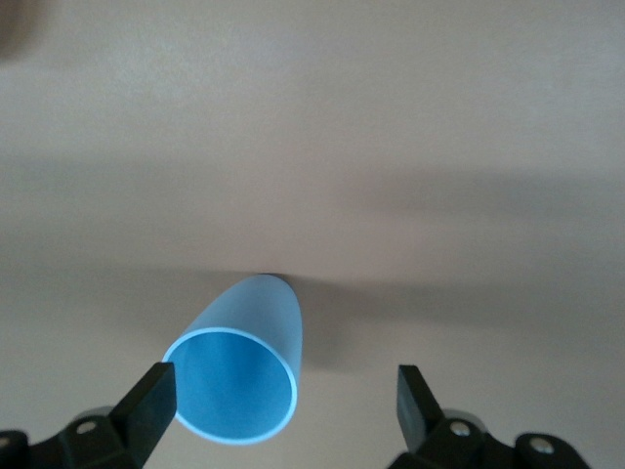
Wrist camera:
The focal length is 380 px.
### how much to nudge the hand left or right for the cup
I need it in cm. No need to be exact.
left 4 cm

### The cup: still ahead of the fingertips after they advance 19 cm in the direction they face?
no

